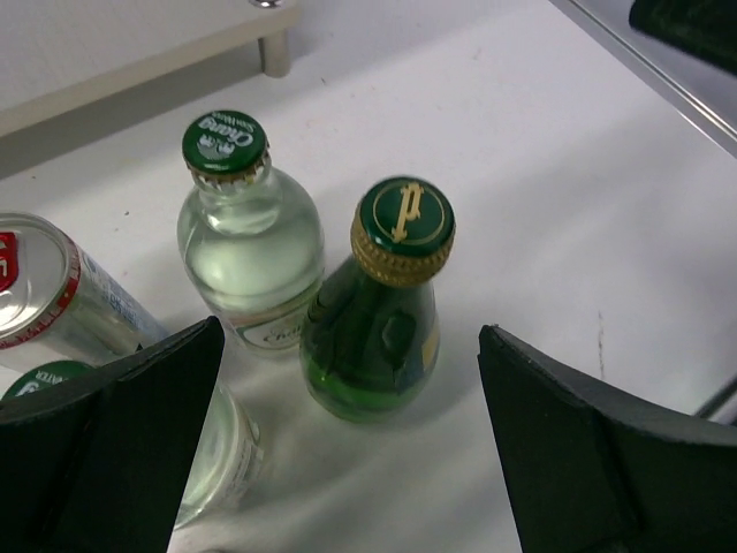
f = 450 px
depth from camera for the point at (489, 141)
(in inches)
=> Looks like 14.8 inches.
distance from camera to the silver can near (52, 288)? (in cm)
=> It's 15.9 centimetres away.
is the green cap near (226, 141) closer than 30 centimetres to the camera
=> Yes.
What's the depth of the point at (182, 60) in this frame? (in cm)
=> It's 31.1 centimetres away.
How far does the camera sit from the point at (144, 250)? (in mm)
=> It's 309 millimetres away.
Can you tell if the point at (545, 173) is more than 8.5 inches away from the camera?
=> Yes.
